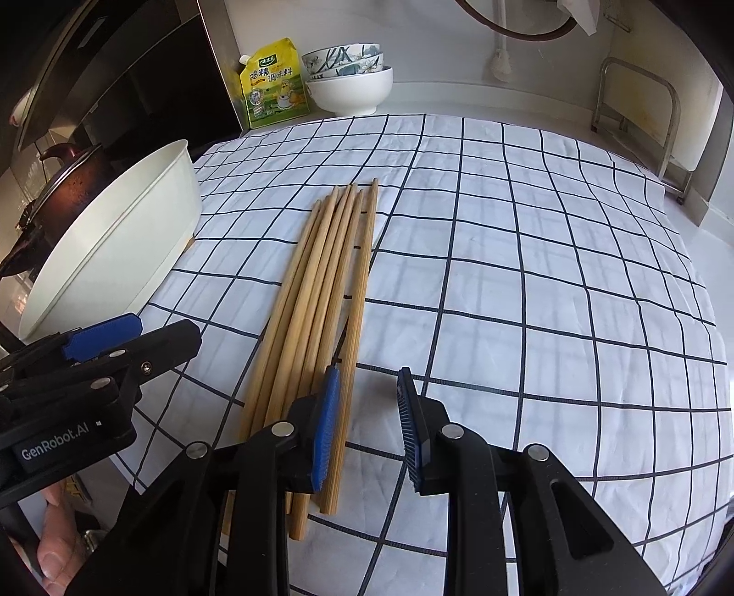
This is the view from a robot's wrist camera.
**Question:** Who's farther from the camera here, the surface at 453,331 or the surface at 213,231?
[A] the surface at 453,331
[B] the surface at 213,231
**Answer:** B

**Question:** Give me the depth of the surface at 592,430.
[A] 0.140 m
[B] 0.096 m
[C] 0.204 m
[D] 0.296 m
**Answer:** B

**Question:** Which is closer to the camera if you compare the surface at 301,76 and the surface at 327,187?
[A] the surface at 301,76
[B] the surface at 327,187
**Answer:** B

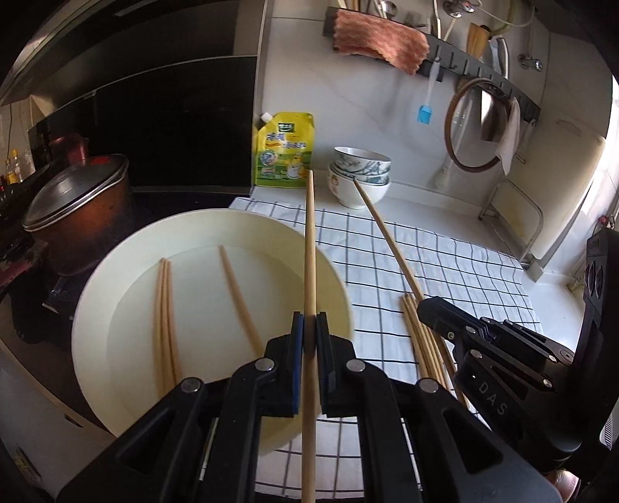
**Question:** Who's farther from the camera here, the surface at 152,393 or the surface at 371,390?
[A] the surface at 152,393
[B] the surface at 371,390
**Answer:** A

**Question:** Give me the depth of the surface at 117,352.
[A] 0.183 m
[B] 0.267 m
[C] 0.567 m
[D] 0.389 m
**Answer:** A

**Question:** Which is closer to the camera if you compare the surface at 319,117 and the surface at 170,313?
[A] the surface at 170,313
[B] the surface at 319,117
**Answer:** A

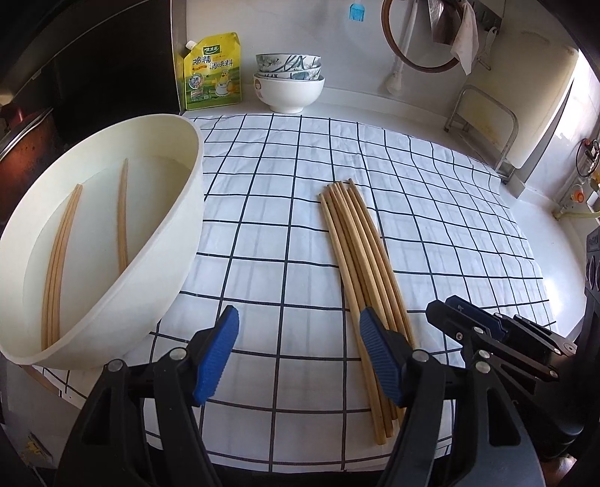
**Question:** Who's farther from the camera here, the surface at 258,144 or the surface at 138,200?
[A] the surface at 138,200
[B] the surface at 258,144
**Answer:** B

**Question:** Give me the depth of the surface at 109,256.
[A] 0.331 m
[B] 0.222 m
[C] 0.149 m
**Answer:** C

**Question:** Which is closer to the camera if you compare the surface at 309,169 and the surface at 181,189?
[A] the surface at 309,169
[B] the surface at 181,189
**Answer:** B

